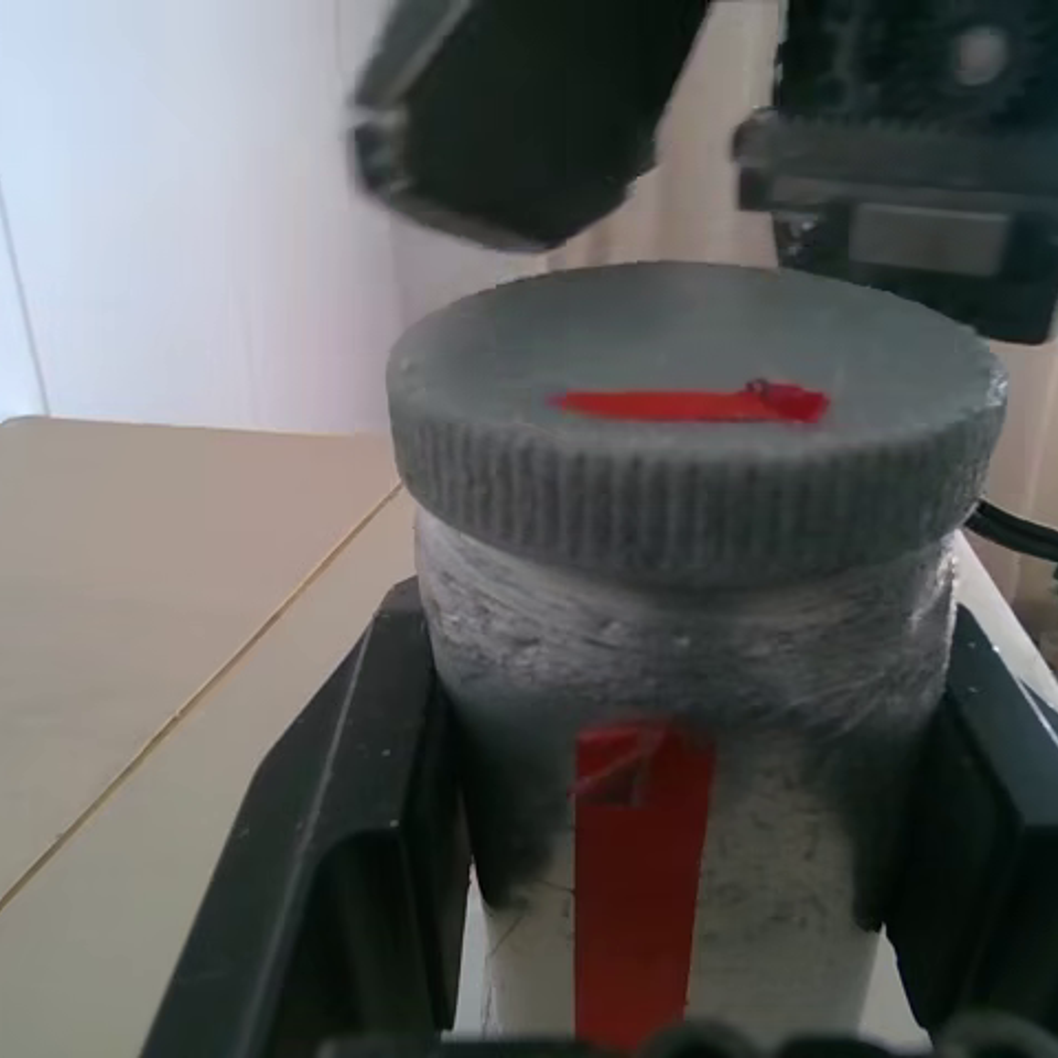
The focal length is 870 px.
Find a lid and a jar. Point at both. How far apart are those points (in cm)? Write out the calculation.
Lid: pixel (697, 422), depth ≈ 5.5 cm
Jar: pixel (688, 752), depth ≈ 6.0 cm
Difference in the image plane ≈ 2.2 cm
Depth difference = 6.0 − 5.5 = 0.5 cm
Total distance = √(difference in the image plane² + depth difference²) = √(2.2² + 0.5²) = 2.3 cm
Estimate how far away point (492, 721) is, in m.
0.066
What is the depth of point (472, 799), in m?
0.073
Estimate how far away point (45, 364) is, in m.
0.848
